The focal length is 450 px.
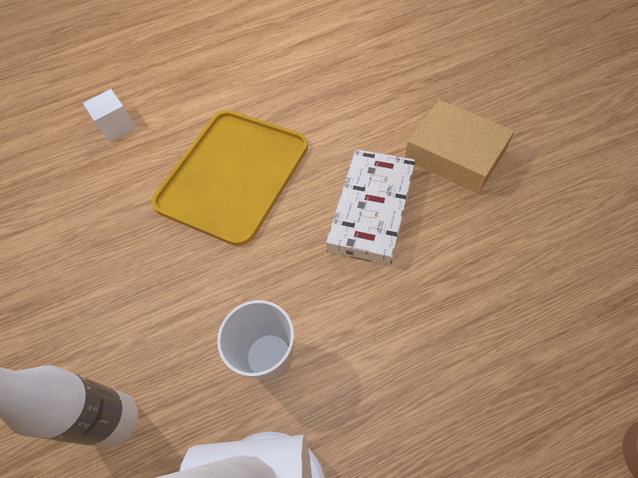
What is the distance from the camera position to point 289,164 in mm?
676

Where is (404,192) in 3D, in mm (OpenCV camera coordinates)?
(115, -63, 607)

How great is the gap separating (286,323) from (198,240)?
0.21m

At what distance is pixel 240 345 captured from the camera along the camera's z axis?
0.52 m

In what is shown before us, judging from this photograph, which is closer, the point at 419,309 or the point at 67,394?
the point at 67,394

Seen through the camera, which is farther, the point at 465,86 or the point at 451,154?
the point at 465,86

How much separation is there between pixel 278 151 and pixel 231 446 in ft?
1.43

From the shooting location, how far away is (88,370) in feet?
1.81

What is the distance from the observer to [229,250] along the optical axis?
2.024 feet

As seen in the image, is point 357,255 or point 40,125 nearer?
point 357,255

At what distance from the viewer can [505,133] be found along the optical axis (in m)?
0.62

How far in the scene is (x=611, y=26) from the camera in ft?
2.52

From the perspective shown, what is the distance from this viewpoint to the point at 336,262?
23.46 inches

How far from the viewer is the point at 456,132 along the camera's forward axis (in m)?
0.63

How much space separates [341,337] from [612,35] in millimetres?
685

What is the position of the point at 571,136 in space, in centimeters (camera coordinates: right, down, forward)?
(37.0, -15.0, 66.4)

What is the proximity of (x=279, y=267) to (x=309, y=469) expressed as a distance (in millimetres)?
262
